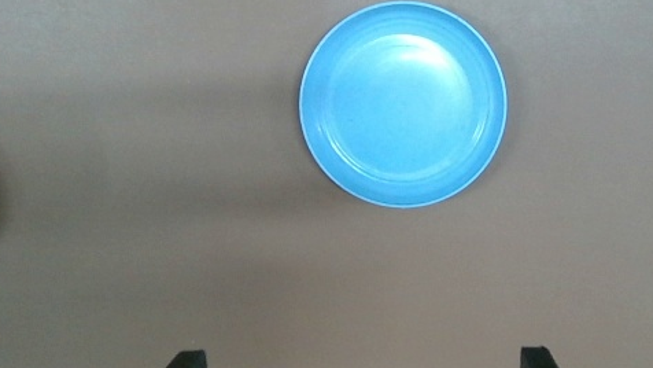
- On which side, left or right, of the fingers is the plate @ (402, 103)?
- right
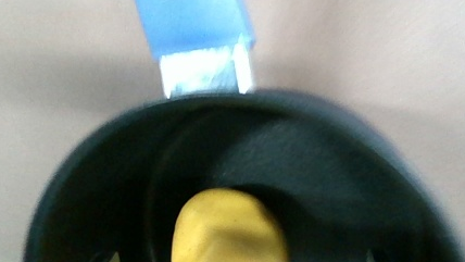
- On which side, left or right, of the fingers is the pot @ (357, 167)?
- right
